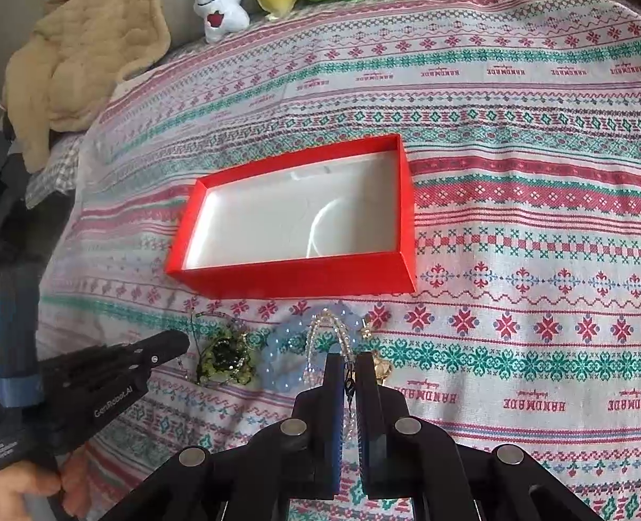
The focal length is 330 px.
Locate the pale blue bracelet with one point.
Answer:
(291, 352)

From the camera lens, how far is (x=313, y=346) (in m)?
0.221

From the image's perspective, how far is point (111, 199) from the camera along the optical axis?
0.445 m

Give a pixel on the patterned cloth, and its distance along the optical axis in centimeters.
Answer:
(561, 224), 18.5 centimeters

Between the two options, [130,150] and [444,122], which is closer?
[444,122]

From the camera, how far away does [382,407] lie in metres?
0.087

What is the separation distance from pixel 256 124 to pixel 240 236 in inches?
6.43

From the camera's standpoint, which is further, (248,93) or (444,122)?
(248,93)

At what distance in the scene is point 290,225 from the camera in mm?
234

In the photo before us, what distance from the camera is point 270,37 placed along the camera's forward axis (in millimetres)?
401

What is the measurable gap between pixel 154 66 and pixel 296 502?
0.875 m

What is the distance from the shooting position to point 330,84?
0.332 m

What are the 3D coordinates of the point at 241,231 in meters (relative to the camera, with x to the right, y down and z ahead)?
(-0.062, -0.023, 0.250)

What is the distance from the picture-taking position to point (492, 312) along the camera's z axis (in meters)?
0.181

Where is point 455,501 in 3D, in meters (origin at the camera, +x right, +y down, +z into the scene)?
(0.026, 0.047, 0.048)

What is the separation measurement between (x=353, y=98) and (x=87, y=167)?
67.7 cm

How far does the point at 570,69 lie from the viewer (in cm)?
22.1

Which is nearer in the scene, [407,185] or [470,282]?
[470,282]

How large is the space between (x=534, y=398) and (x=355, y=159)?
7.87 inches

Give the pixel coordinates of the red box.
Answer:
(296, 272)

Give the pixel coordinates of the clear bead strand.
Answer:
[342, 327]
